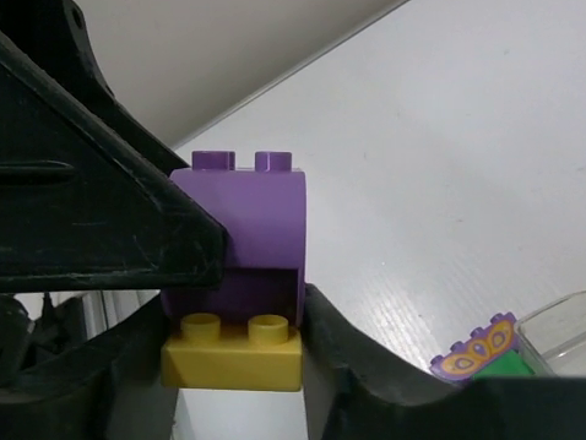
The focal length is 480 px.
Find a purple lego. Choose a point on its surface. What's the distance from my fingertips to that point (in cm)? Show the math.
Where the fingertips would meet: at (240, 294), depth: about 14.9 cm
Purple lego: at (258, 202), depth: about 10.4 cm
Ahead = object depth - fingertip depth = 10.4 - 14.9 = -4.5 cm
Right of the fingertips: about 0.6 cm
Down from the fingertips: about -2.6 cm
Straight-line distance = sqrt(ahead^2 + right^2 + down^2) = sqrt((-4.5)^2 + 0.6^2 + (-2.6)^2) = 5.2 cm
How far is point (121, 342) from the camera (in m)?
0.095
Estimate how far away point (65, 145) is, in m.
0.096
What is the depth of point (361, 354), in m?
0.089
